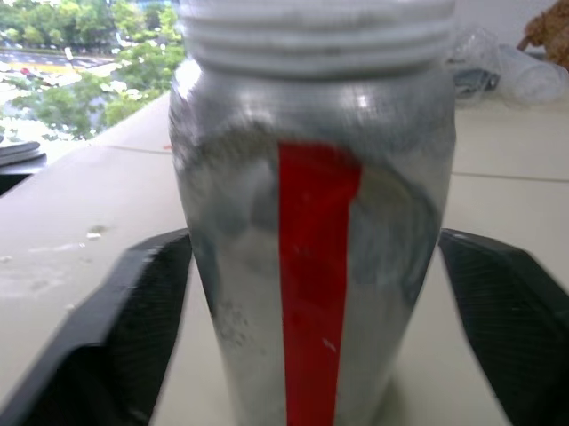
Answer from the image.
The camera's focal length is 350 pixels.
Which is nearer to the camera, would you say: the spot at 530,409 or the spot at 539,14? In this photo, of the spot at 530,409 and the spot at 539,14, the one closer to the camera is the spot at 530,409.
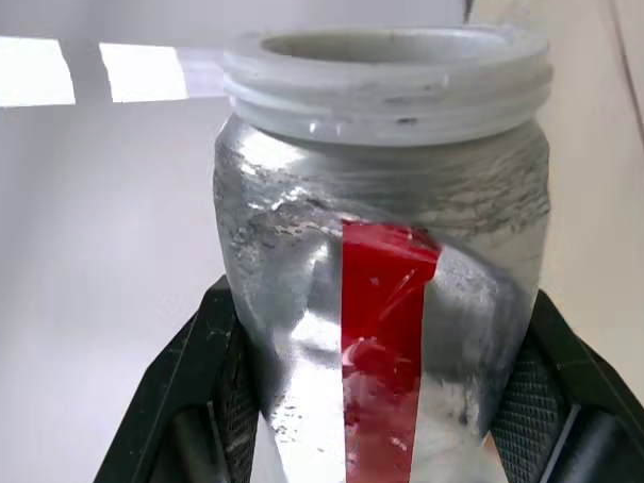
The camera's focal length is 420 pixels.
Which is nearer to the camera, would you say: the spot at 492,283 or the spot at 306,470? In this photo, of the spot at 492,283 and the spot at 306,470, the one closer to the camera is the spot at 492,283.
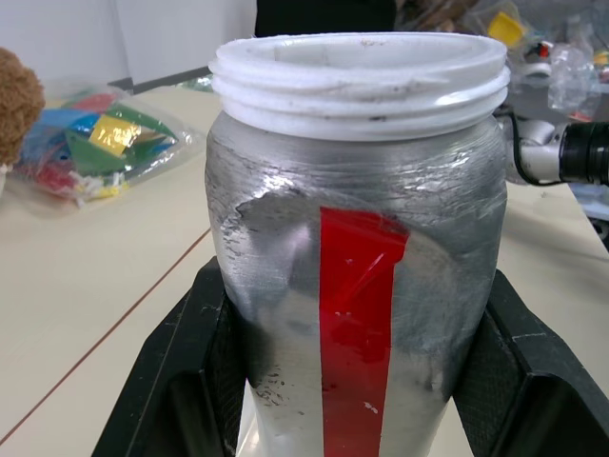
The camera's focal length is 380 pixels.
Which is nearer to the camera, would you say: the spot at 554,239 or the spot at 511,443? In this photo, of the spot at 554,239 and the spot at 511,443, the one closer to the camera is the spot at 511,443.
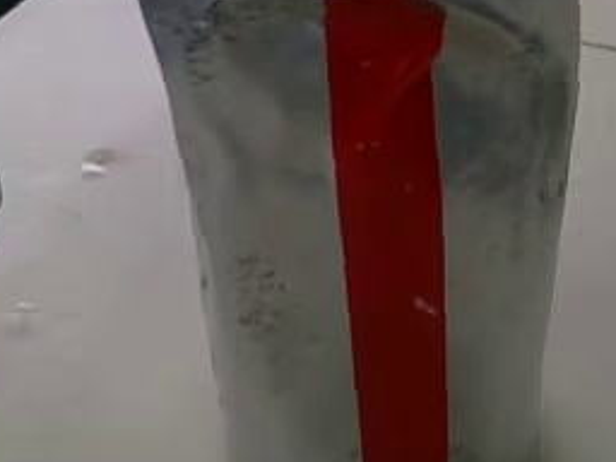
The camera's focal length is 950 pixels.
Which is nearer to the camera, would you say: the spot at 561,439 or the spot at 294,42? In this photo, of the spot at 561,439 and the spot at 294,42, the one closer to the camera is the spot at 294,42.
